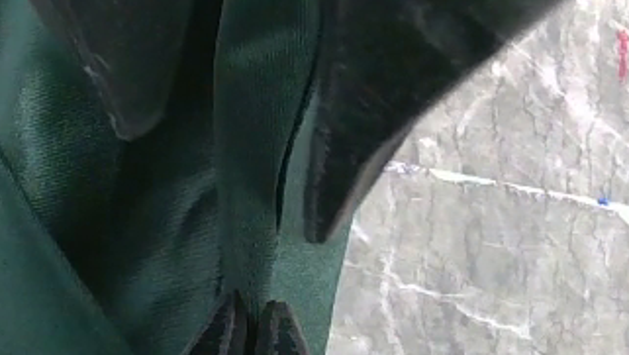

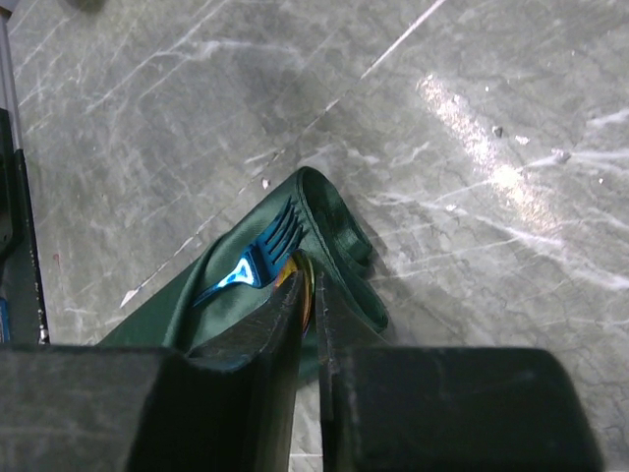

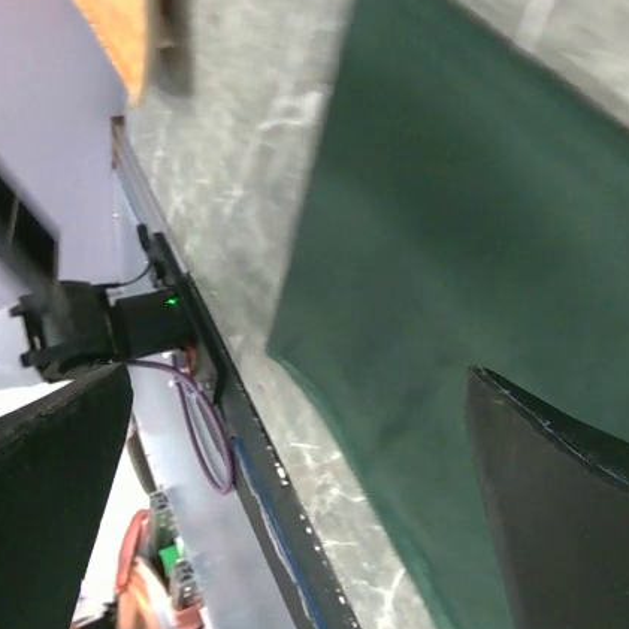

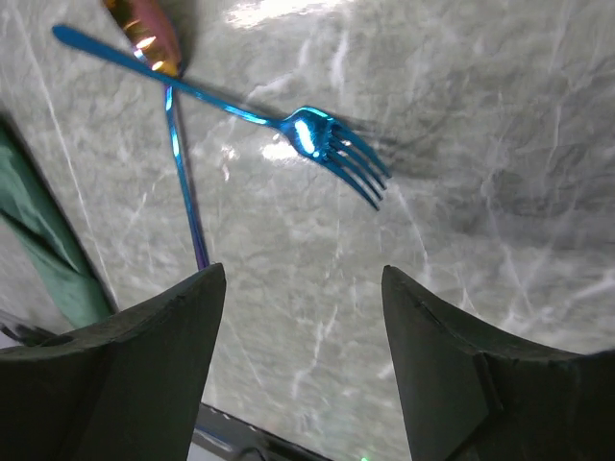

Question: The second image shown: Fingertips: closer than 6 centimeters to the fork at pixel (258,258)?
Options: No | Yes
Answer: Yes

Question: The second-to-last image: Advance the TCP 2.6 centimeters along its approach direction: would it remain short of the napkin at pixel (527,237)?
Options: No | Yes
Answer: Yes

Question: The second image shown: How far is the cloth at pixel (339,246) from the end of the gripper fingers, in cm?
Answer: 2.6 centimeters.

